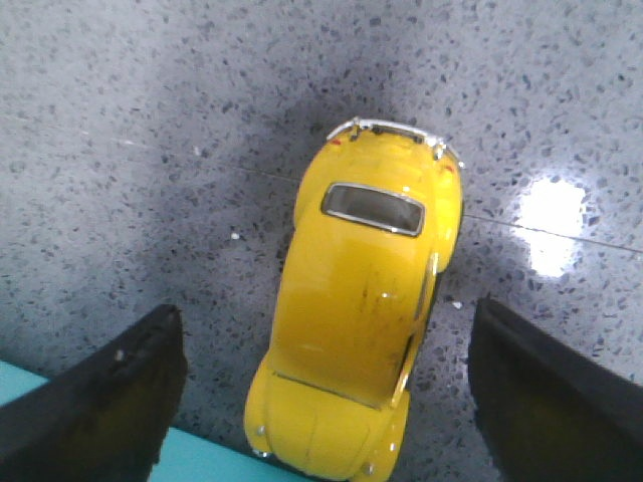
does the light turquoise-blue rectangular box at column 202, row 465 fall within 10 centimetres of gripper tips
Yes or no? Yes.
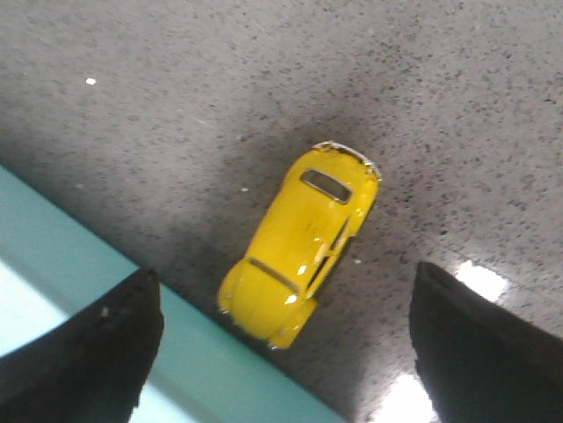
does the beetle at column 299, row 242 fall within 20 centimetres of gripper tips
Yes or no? Yes.
